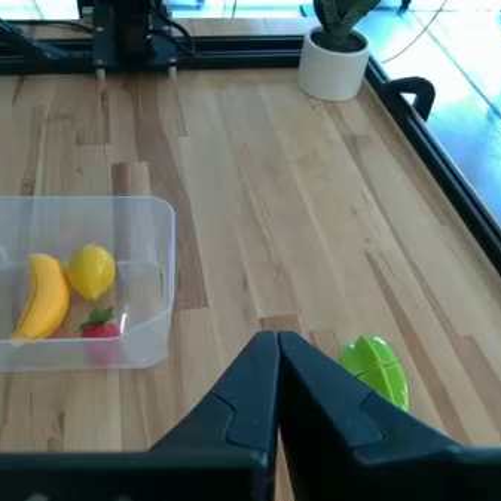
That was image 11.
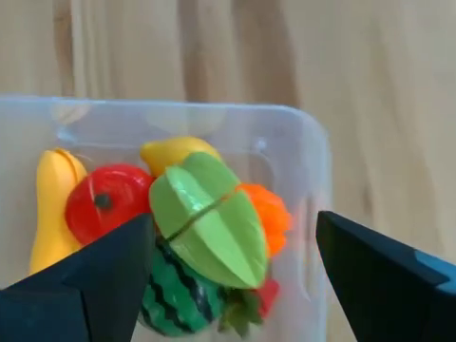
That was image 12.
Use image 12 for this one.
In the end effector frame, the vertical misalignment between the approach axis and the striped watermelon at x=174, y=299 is 72 mm down.
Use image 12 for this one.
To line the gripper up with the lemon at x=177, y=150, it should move 29 mm to the left and 4 mm up.
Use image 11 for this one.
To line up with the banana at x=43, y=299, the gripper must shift left.
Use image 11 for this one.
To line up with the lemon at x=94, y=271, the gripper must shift left.
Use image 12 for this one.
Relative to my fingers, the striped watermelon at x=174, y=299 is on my left.
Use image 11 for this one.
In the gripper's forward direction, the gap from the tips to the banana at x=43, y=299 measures 292 mm.
